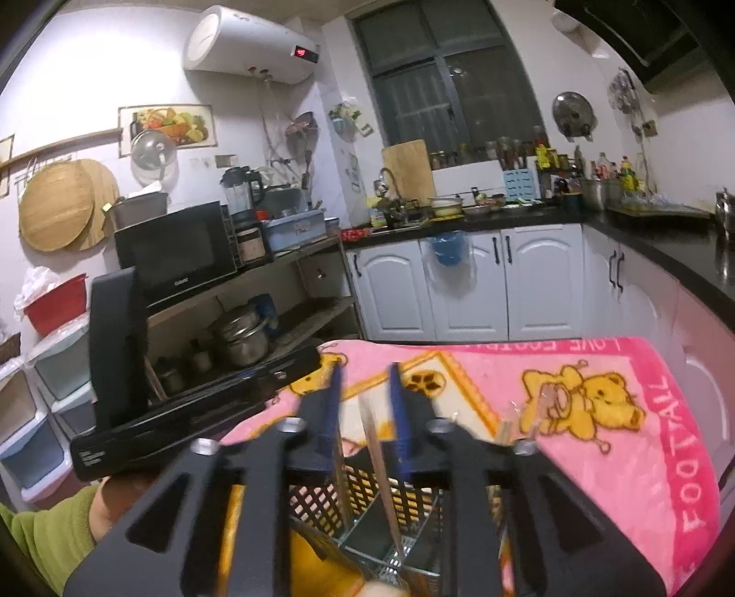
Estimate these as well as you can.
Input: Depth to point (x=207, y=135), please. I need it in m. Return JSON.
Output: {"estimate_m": 1.157}
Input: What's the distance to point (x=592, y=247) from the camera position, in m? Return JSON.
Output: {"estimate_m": 0.867}
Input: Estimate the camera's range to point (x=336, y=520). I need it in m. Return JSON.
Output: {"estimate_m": 0.229}
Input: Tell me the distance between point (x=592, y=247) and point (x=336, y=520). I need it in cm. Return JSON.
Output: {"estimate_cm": 124.9}
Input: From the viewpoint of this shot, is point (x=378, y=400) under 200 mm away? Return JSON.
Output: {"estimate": false}
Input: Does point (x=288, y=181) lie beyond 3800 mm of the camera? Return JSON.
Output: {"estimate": false}
